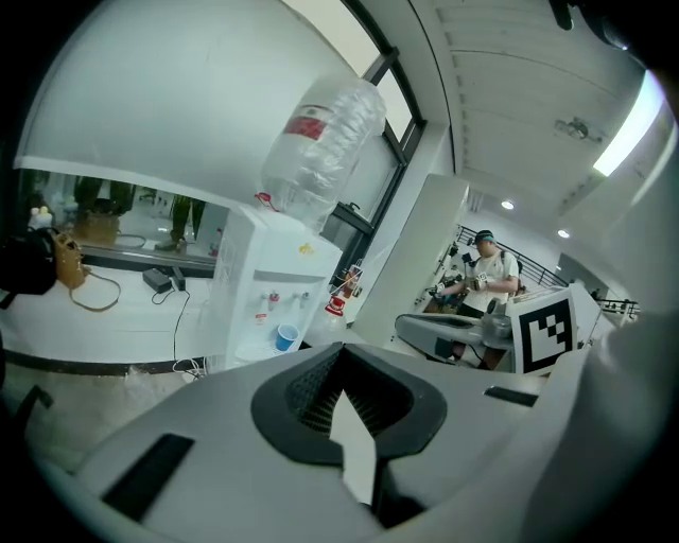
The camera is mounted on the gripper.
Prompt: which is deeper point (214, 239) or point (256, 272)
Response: point (214, 239)

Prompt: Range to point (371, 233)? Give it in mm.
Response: around 1702 millimeters

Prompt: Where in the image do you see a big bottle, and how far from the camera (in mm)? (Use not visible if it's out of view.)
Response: (324, 143), 344 millimeters

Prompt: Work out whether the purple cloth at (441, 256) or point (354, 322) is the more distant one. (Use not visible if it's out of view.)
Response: not visible

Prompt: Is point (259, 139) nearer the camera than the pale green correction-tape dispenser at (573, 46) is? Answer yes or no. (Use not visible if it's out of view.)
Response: not visible

